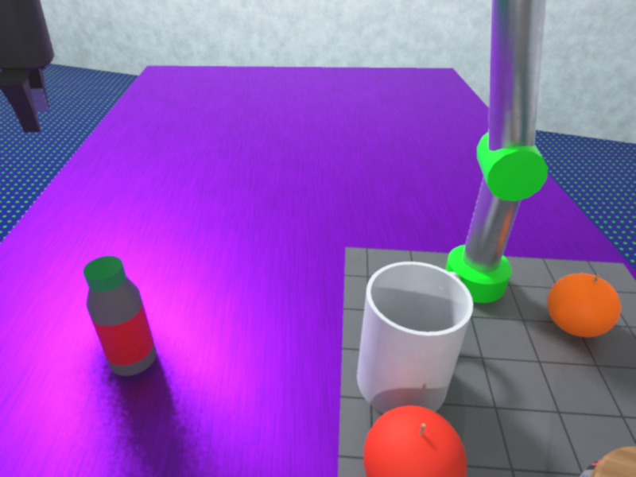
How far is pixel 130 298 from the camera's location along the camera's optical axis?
0.39 m

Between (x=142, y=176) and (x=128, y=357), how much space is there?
1.240ft

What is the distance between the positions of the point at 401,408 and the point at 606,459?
4.99 inches

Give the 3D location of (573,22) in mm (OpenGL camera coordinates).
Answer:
(1284, 1084, -2334)

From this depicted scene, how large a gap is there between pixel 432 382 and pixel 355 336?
114 mm

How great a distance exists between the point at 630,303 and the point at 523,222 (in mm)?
166

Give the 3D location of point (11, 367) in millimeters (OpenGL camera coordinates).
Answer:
(-283, -119, -428)

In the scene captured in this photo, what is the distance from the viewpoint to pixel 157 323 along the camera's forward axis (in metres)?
0.47

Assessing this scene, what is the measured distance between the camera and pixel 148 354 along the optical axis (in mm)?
426

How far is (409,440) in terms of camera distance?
0.31m

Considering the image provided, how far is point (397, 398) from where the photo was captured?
379mm

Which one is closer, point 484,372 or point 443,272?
point 443,272

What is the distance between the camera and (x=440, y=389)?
381 millimetres

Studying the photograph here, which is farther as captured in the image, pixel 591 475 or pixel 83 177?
pixel 83 177

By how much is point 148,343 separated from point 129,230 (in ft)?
0.75

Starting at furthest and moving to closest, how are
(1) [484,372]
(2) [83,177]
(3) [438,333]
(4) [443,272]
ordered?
(2) [83,177], (1) [484,372], (4) [443,272], (3) [438,333]

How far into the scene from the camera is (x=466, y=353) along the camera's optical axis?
45.3cm

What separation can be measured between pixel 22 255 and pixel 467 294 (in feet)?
1.67

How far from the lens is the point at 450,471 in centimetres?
30.3

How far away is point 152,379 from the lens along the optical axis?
42.1cm

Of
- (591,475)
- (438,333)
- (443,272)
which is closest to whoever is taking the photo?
(591,475)

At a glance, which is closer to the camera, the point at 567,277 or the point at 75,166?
the point at 567,277

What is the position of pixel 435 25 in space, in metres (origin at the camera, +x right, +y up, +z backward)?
(0.639, 1.164, -2.533)
